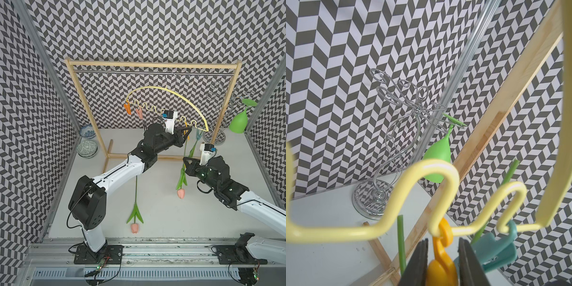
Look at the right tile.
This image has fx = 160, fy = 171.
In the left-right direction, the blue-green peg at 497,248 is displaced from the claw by 0.041 m to the right.
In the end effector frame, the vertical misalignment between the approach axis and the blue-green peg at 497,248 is 0.013 m down.
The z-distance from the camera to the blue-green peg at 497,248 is 0.107 m.
